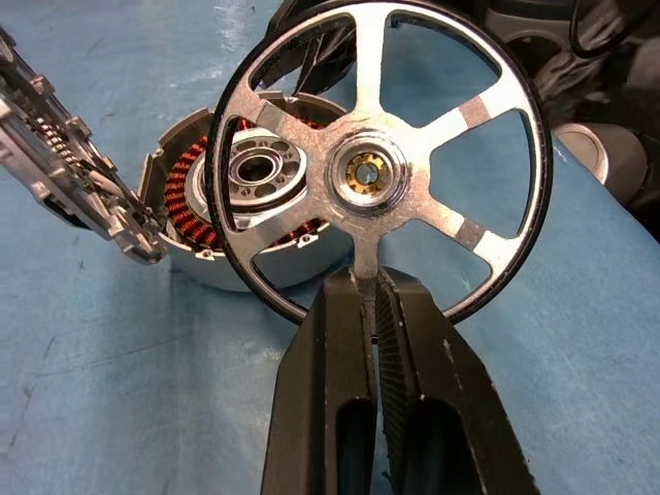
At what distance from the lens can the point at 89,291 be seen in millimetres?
169

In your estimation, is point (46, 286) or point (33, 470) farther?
point (46, 286)

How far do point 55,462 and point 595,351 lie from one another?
18.8cm

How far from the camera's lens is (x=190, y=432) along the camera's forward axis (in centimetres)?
13.4

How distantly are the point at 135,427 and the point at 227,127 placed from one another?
10.5cm

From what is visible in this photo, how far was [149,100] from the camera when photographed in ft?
0.811

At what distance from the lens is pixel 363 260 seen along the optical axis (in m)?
0.101

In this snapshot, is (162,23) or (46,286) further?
(162,23)

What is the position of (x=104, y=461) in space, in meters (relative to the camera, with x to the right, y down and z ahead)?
(-0.074, 0.069, 0.130)

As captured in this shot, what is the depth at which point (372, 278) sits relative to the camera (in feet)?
0.332

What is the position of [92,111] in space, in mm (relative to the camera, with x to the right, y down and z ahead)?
(-146, -85, 243)

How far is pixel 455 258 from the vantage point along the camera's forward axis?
167mm

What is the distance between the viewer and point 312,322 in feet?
0.253

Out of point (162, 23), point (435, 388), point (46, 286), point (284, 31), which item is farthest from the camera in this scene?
point (162, 23)

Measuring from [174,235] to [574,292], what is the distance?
15.6cm

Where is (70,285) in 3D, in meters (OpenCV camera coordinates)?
(-0.112, 0.015, 0.171)

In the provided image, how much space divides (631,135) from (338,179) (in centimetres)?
33.3

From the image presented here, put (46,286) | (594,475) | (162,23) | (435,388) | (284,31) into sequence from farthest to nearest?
(162,23), (46,286), (594,475), (284,31), (435,388)

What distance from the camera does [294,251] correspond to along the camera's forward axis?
13.6 centimetres

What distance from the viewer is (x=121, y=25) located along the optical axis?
0.311 m

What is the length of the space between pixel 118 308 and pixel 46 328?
28mm

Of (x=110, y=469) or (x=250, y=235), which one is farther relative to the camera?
(x=110, y=469)
